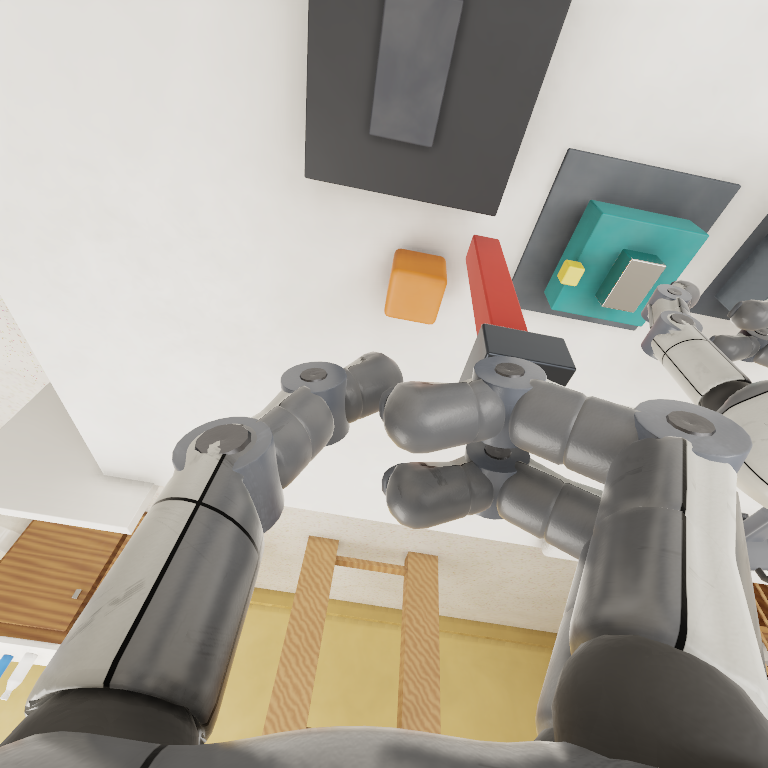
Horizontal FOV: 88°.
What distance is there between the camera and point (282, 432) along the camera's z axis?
9.0 centimetres

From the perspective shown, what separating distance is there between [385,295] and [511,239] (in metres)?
0.18

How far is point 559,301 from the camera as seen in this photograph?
0.48 m

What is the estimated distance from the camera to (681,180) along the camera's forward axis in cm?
43.7

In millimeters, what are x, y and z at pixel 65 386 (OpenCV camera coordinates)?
(-623, 5, 768)

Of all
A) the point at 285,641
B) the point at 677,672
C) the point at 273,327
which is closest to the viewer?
the point at 677,672

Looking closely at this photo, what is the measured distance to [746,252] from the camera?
19.19 inches

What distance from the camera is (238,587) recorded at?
0.06 metres

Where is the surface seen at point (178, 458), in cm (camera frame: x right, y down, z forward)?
(-4.1, 1.5, 7.8)

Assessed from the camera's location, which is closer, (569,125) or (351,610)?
(569,125)

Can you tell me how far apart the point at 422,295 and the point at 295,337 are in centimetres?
24.6

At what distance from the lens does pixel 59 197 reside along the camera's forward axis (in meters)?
0.52

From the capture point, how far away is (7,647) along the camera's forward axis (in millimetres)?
2213

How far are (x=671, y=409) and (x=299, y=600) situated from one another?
2.86 m

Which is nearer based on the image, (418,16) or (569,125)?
(418,16)

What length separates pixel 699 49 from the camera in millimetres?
367

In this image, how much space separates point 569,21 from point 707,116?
0.17 metres

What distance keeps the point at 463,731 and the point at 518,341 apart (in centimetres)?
409.3

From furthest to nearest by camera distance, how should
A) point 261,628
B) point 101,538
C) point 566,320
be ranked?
1. point 261,628
2. point 101,538
3. point 566,320

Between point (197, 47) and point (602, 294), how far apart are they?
0.51m

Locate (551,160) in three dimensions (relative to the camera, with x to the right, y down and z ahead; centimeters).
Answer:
(18.7, -25.0, 43.9)

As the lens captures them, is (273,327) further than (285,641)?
No

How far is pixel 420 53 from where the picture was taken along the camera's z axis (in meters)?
0.32
